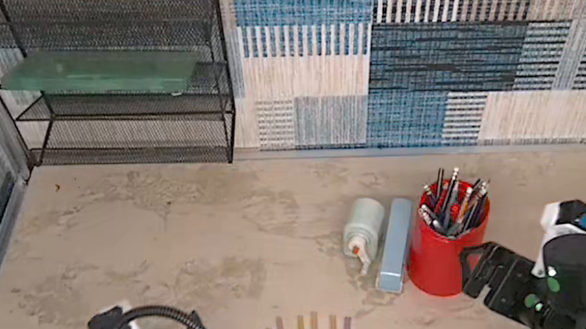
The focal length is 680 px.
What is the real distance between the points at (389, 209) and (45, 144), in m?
0.586
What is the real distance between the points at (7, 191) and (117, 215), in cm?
24.1
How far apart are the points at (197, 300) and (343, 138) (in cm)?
41.5
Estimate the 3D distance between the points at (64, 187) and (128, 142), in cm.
14.2
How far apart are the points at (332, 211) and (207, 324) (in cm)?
29.0
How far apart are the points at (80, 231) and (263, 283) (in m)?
0.334
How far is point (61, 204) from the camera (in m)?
1.178
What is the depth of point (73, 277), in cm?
107.3
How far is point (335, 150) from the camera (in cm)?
127.0
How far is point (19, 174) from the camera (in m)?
1.265
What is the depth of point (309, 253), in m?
1.101
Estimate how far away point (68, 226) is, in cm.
113.8
